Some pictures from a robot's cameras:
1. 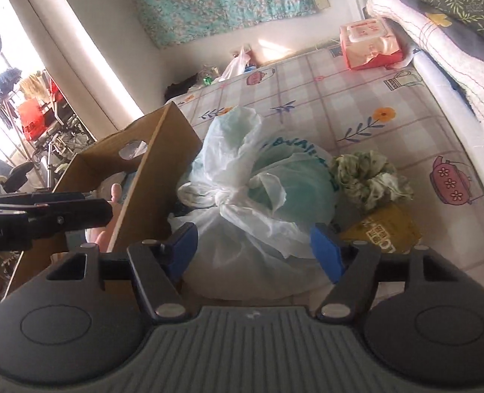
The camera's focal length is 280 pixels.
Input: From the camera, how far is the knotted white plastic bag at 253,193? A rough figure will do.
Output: 11 inches.
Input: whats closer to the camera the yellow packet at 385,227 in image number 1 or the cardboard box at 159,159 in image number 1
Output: The yellow packet.
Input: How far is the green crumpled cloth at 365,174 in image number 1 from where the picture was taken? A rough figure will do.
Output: 11 inches.
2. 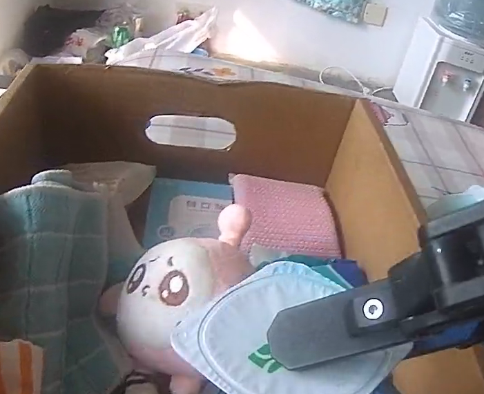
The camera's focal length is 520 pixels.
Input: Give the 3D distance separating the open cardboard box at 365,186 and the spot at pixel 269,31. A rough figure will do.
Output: 70 inches.
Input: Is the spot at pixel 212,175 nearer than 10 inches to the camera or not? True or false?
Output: False.
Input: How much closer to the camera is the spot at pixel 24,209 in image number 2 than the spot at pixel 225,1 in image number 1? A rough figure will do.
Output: 52 inches.
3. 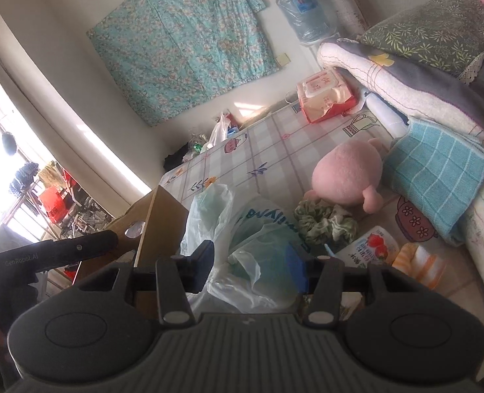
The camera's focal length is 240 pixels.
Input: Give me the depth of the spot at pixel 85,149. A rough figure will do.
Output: 62 inches.
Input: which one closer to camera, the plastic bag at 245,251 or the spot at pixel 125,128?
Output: The plastic bag at 245,251.
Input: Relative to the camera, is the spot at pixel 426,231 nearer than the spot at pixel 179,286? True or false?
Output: False.
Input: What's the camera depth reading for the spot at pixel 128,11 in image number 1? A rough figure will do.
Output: 65 inches.
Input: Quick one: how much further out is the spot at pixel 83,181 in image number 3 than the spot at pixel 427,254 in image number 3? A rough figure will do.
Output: 56 inches.
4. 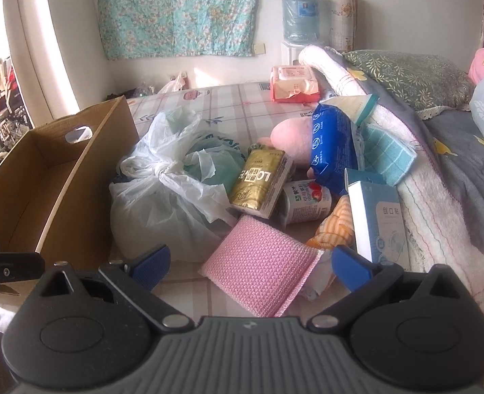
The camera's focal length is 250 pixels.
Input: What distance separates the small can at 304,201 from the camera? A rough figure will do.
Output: 11 inches.
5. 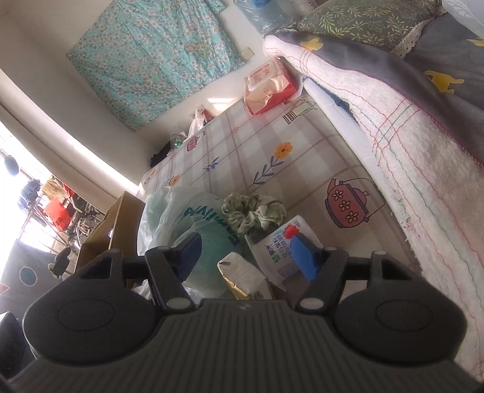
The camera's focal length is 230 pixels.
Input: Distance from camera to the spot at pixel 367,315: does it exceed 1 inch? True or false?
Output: True.
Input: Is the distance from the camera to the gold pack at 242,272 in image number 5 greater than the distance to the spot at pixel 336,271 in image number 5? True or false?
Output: True.
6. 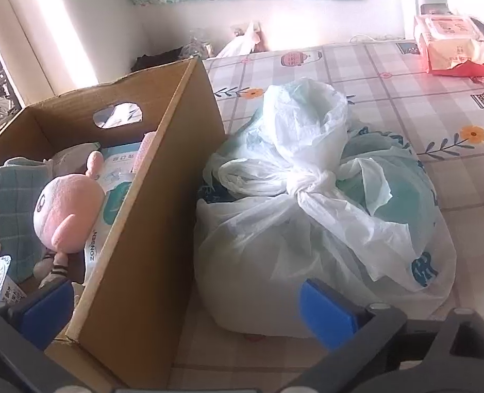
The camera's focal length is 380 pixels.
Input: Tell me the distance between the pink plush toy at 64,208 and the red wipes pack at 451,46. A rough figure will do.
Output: 22 inches.
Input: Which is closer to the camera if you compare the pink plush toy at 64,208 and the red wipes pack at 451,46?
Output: The pink plush toy.
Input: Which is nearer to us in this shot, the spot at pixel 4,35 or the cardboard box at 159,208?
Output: The cardboard box at 159,208.
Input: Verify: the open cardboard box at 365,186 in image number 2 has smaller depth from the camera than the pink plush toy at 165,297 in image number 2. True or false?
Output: False.
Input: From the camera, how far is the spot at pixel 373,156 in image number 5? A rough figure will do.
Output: 9 inches.
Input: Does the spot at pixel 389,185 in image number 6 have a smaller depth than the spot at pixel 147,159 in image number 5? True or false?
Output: True.
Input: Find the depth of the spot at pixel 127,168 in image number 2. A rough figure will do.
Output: 17 inches.
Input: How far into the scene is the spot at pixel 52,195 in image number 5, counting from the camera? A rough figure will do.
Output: 84 inches.
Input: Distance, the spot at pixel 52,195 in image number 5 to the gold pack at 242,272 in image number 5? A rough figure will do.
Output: 124 inches.
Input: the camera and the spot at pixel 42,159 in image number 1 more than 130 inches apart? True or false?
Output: False.
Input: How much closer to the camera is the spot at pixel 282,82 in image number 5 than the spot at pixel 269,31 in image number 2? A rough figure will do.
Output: 63 inches.
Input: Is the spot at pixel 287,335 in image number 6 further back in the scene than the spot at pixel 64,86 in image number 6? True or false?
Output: False.
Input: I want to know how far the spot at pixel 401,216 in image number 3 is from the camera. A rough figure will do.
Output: 10 inches.
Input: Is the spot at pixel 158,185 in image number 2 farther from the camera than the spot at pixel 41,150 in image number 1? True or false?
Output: False.
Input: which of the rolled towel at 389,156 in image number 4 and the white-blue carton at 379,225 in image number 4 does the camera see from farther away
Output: The rolled towel.
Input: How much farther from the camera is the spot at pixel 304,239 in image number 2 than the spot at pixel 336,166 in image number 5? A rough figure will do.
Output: 5 inches.
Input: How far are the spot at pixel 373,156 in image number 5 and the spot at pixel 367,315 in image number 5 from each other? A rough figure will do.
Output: 9 inches.
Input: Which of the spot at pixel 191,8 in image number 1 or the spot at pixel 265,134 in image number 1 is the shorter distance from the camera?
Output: The spot at pixel 265,134 in image number 1.
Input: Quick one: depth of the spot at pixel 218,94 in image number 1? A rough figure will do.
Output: 27 inches.
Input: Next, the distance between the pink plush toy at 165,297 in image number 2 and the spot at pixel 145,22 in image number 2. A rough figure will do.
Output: 77 inches.
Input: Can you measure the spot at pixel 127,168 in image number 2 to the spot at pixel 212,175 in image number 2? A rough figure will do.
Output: 3 inches.
